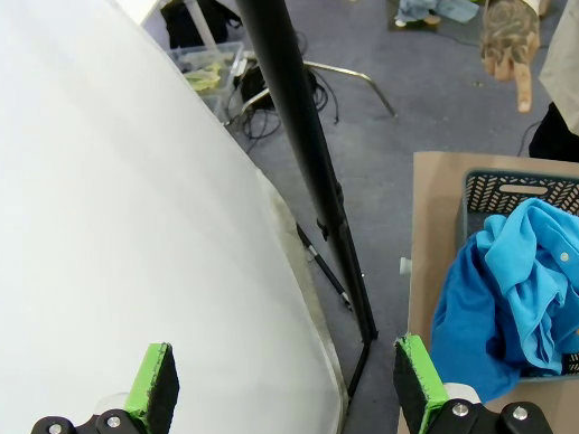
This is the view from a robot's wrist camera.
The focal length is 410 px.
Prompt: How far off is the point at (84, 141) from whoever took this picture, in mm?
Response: It's about 422 mm away.

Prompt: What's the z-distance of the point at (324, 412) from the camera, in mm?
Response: The point at (324, 412) sits about 1151 mm away.

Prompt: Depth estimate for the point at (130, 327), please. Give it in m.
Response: The point at (130, 327) sits about 0.371 m away.

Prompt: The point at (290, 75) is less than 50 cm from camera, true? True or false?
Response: true

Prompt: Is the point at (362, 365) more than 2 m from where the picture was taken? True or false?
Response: false

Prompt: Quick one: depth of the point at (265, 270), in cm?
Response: 110.2 cm from the camera.

